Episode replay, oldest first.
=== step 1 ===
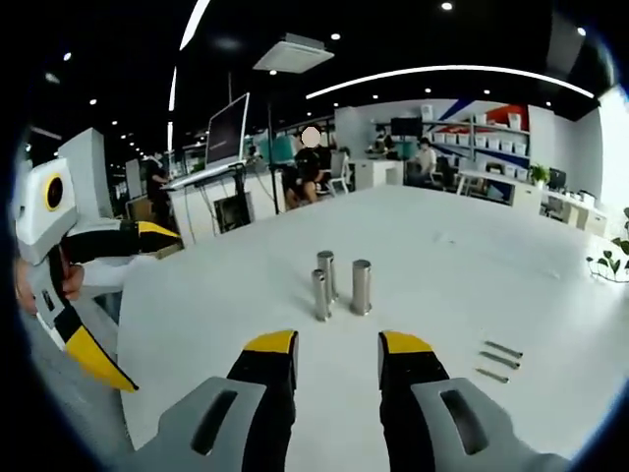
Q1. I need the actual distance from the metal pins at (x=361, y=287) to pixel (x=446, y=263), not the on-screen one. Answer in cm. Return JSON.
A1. {"value_cm": 19.6}

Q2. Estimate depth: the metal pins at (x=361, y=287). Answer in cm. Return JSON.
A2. {"value_cm": 20.9}

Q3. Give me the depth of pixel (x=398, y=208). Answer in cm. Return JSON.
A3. {"value_cm": 61.5}

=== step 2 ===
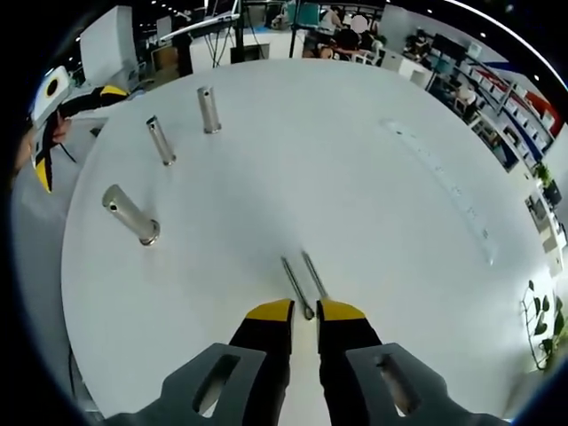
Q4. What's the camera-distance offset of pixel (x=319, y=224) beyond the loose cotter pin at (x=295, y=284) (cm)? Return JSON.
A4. {"value_cm": 2.8}

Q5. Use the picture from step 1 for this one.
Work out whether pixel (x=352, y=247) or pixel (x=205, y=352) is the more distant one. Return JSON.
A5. {"value": "pixel (x=352, y=247)"}

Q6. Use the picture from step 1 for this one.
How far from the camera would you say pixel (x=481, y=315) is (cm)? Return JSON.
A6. {"value_cm": 19.1}

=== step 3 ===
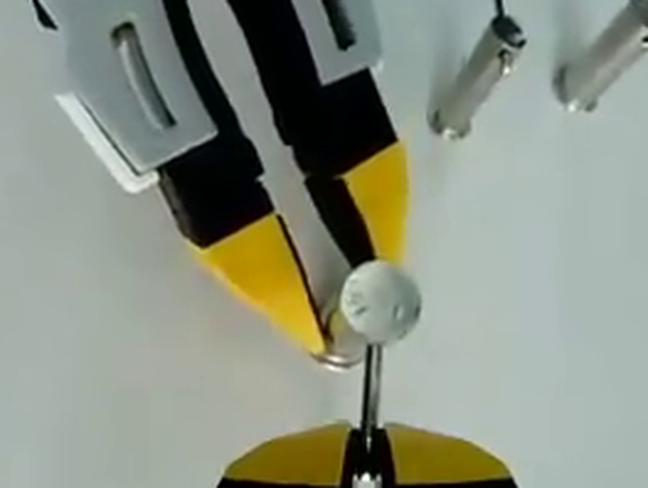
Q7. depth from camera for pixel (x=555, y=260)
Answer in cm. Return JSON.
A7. {"value_cm": 19.7}

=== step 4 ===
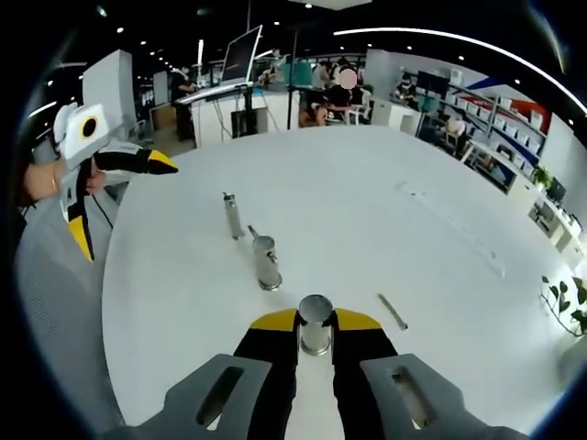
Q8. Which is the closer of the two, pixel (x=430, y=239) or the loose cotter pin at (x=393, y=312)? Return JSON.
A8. {"value": "loose cotter pin at (x=393, y=312)"}

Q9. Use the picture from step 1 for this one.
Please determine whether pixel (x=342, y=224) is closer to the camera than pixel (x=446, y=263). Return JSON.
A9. {"value": false}

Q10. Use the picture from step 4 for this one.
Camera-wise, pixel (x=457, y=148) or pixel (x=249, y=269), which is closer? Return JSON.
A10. {"value": "pixel (x=249, y=269)"}

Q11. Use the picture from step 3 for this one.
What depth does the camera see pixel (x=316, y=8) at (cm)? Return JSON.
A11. {"value_cm": 12.1}

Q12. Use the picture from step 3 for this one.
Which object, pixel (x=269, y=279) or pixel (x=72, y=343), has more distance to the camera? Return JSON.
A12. {"value": "pixel (x=72, y=343)"}

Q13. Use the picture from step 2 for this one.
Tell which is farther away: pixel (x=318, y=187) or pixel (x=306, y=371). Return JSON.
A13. {"value": "pixel (x=318, y=187)"}

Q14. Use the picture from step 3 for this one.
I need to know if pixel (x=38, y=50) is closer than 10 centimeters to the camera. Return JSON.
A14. {"value": false}

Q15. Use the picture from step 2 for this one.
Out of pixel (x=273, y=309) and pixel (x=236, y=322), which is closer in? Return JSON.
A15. {"value": "pixel (x=273, y=309)"}

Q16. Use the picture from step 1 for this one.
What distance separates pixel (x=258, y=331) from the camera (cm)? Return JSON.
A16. {"value_cm": 20.5}

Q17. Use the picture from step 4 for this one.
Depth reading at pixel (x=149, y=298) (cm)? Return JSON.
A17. {"value_cm": 16.3}

